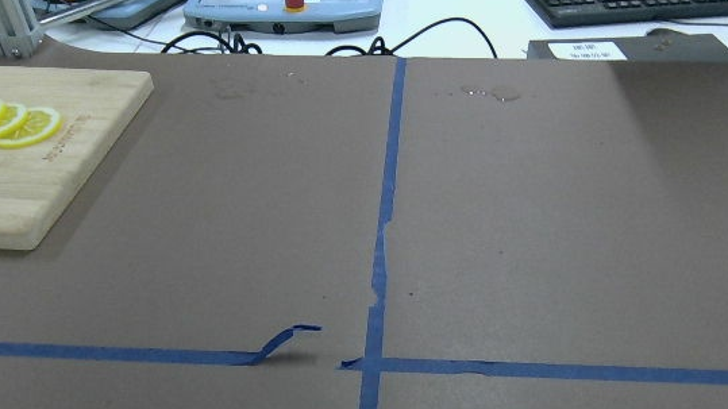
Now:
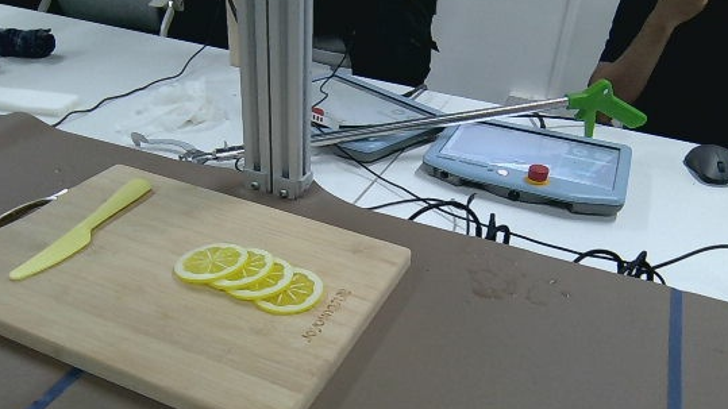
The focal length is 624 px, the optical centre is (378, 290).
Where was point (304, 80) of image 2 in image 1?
out of view
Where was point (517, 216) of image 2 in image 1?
[281, 45]
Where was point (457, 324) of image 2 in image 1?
[201, 124]
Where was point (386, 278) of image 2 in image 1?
[125, 98]
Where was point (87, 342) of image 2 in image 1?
out of view
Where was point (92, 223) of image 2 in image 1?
out of view
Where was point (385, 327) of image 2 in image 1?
[132, 140]
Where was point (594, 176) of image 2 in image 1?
out of view
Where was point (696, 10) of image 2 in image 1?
out of view
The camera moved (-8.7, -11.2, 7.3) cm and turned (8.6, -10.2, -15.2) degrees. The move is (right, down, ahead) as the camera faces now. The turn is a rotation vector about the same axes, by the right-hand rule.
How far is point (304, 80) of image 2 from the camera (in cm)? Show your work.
Same point in image 1: out of view, so can't triangulate
Depth ≈ 57.7 cm
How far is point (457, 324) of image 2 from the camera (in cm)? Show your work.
Same point in image 1: (201, 124)
Lens distortion: small
Without the rotation = (201, 124) rotated by (-8.6, 10.2, 15.2) degrees = (353, 200)
Shift in y = 200 - 324 = -124 px
Pixels from centre = 200 - 290 = -90 px
Depth = (focal length × move down - pixels from centre × move ahead) / shift = (624 × (-11.2) - (-90) × 7.3) / (-124) = (-6988.8 - (-657)) / (-124) = -6331.8 / (-124) = 51.1 cm
